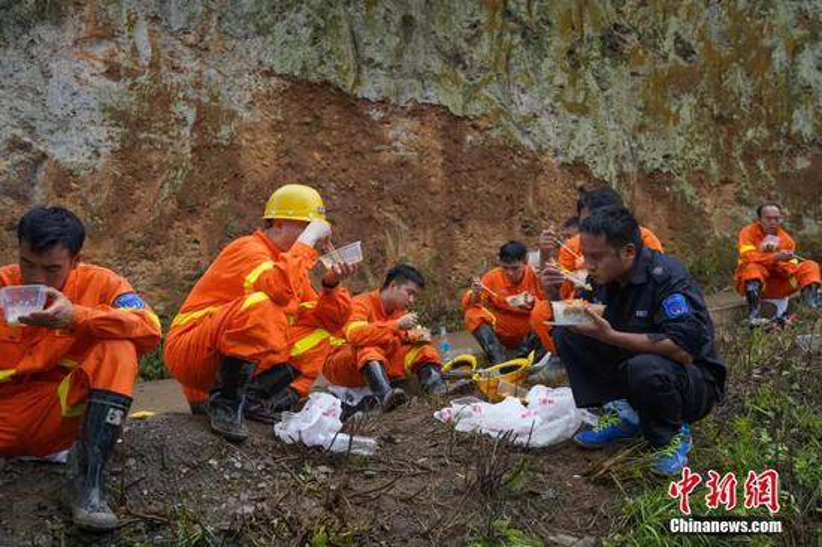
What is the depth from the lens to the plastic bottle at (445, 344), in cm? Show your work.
Edge pixels: (441, 324), (447, 359)
Actual size across the line of sight ≈ 31.4 cm
Size in pixels = √((447 − 441)² + (359 − 324)²) = 36 px
Focal length ≈ 850 px
Depth = focal length × actual size / size in pixels = 850 × 31.4 / 36 = 741.4 cm
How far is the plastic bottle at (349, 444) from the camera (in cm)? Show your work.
Edge pixels: (329, 442), (378, 447)
Actual size across the line of sight ≈ 23.0 cm
Size in pixels = √((378 − 329)² + (447 − 442)²) = 49 px
Depth = focal length × actual size / size in pixels = 850 × 23.0 / 49 = 399.0 cm
